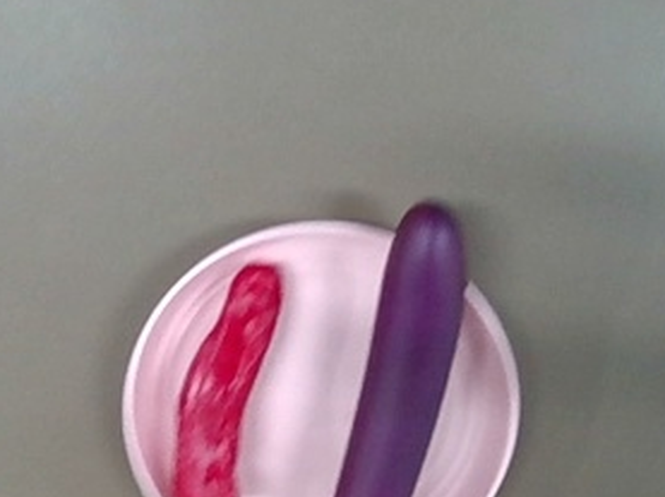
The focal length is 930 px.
(1) What's the distance from my viewpoint to point (337, 92)? (Unit: cm) Roughly is fine.
Solution: Depth: 47 cm.
(2) At which pixel can you see the eggplant, and how far away, in cm? Answer "missing" if you can't see it.
Solution: (397, 411), 44 cm
(3) Need depth of point (265, 246) from the camera. (Unit: cm) Roughly is fine.
Solution: Point (265, 246) sits about 46 cm away.
